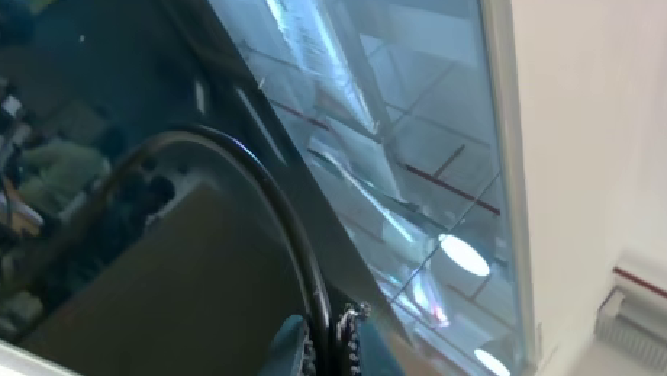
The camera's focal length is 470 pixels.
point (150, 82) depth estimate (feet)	5
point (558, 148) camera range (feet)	4
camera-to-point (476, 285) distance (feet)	9
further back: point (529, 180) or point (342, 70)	point (342, 70)
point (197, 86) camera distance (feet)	6
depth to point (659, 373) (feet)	10
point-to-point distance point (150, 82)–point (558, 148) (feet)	4
